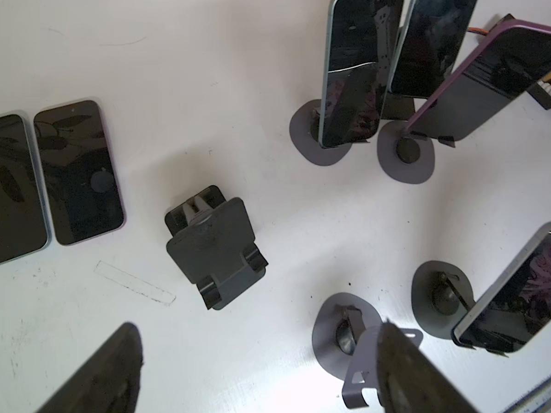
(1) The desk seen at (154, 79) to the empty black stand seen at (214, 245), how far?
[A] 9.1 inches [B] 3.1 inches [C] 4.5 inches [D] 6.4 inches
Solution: [A] 9.1 inches
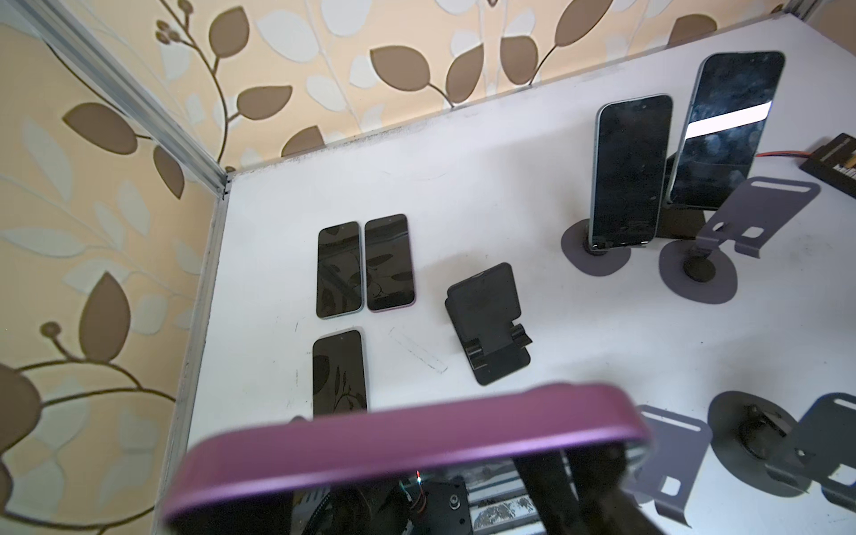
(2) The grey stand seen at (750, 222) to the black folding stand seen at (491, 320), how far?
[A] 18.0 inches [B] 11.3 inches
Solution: [B] 11.3 inches
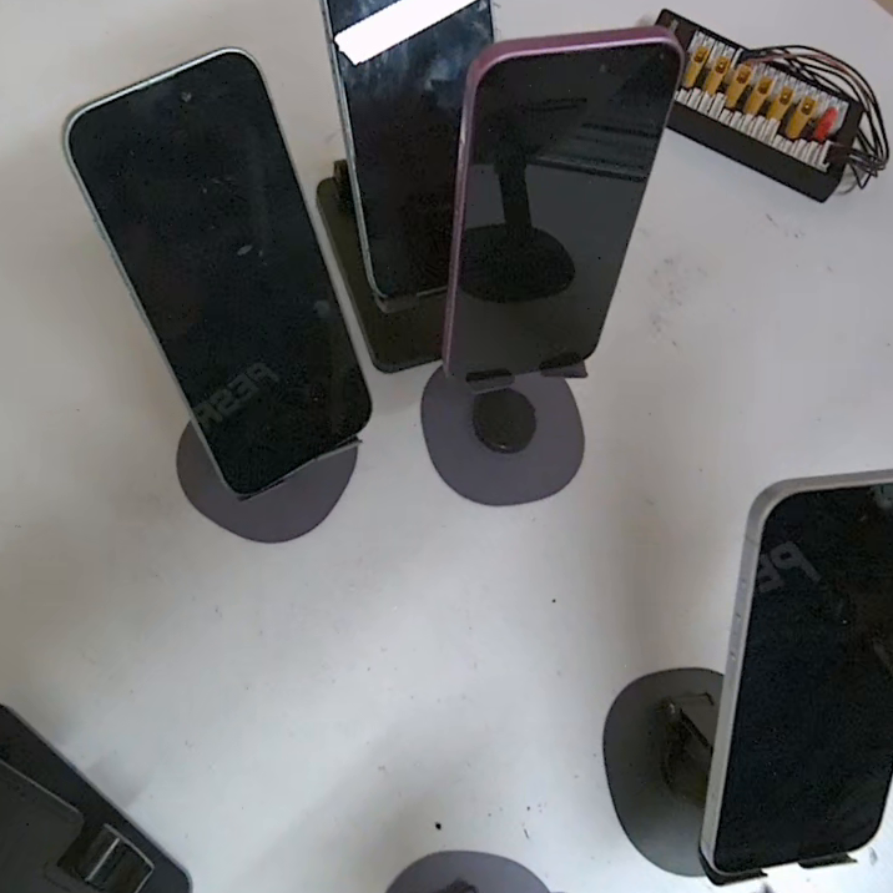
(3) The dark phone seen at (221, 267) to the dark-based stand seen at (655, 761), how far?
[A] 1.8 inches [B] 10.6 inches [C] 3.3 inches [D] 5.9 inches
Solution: [B] 10.6 inches
